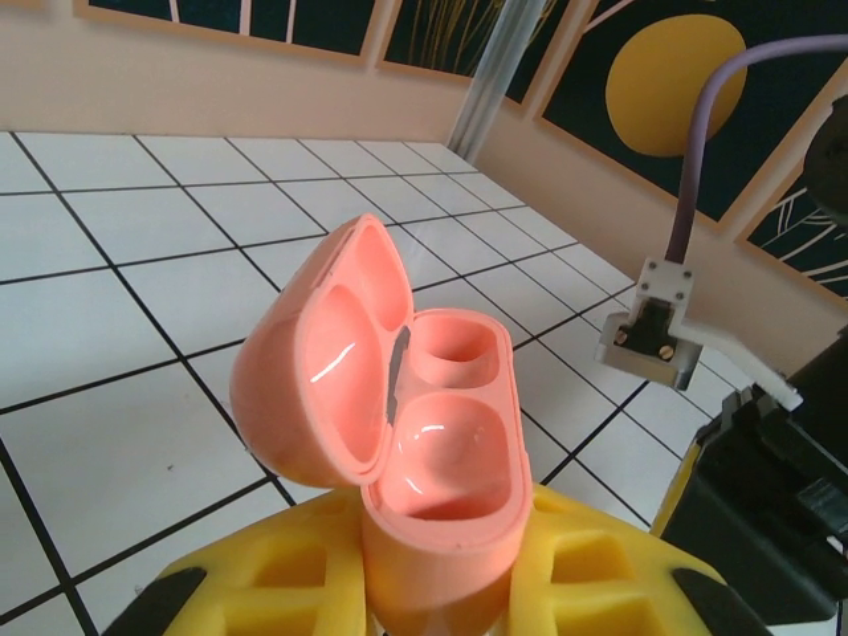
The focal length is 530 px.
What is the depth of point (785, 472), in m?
0.185
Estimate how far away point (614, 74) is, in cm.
74.2
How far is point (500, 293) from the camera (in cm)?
55.0
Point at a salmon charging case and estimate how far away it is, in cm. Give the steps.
Pixel: (363, 391)
Edge pixels: (294, 277), (510, 565)
Apparent size = sqrt((510 - 294)^2 + (565 - 277)^2) = 360 px
Real size ≈ 4.6 cm
Depth = focal length * real size / apparent size = 530 * 4.6 / 360 = 6.8 cm
